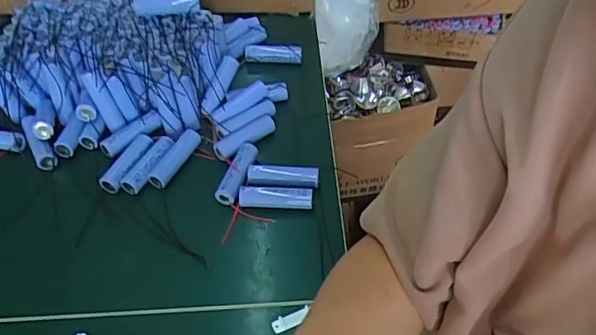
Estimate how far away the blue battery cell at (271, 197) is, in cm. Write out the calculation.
Edge pixels: (238, 196), (312, 199)
True span ≈ 6.6 cm
Apparent span = sqrt((312 - 238)^2 + (199 - 196)^2) = 74 px
Focal length ≈ 520 px
Depth = focal length * true span / apparent span = 520 * 6.6 / 74 = 46.4 cm
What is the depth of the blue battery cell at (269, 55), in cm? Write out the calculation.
Edge pixels: (244, 53), (302, 55)
True span ≈ 6.6 cm
Apparent span = sqrt((302 - 244)^2 + (55 - 53)^2) = 58 px
Depth = focal length * true span / apparent span = 520 * 6.6 / 58 = 59.2 cm
